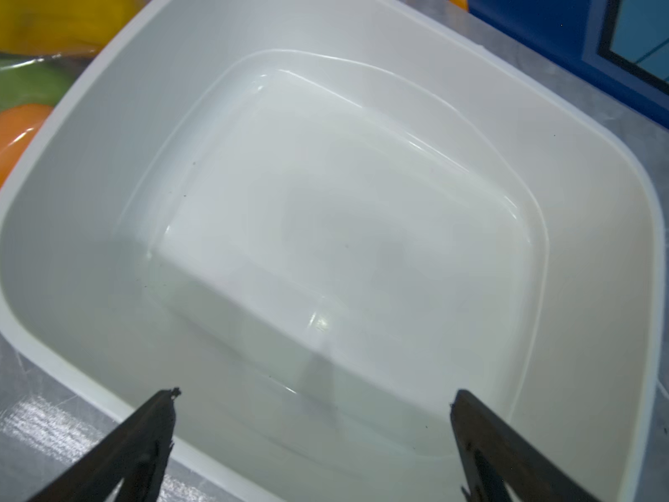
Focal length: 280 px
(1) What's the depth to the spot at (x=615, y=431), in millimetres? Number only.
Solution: 176
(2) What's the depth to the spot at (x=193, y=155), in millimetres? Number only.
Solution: 226
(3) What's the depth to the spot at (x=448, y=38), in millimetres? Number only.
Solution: 207
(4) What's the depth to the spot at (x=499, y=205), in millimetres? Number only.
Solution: 273
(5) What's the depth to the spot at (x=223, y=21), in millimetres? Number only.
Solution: 202
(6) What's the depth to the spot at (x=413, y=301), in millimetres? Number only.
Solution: 241
